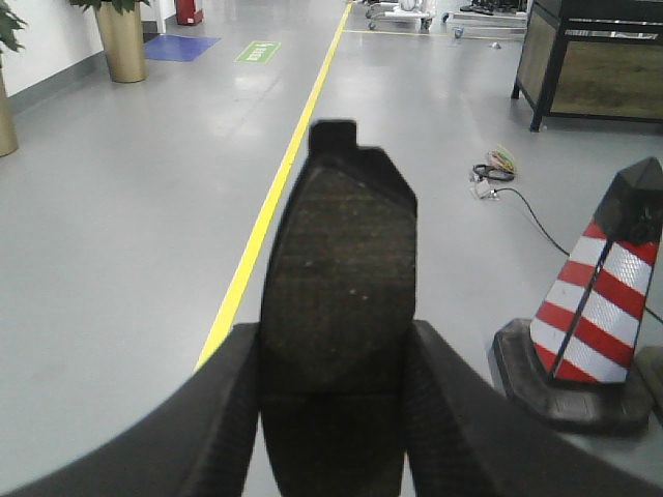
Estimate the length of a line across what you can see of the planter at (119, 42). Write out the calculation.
True size ~ 25.5 cm
Edges: (104, 45), (142, 39)
Size in pixels = sqrt((142 - 104)**2 + (45 - 39)**2) = 38 px
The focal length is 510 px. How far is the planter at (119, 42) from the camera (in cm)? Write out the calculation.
Depth = focal length * true size / size in pixels = 510 * 25.5 / 38 = 342.2 cm
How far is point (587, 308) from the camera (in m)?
1.237
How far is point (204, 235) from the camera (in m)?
1.989
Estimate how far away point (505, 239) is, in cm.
205.1
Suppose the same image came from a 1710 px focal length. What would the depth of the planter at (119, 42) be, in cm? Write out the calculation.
Depth = focal length * true size / size in pixels = 1710 * 25.5 / 38 = 1147.5 cm
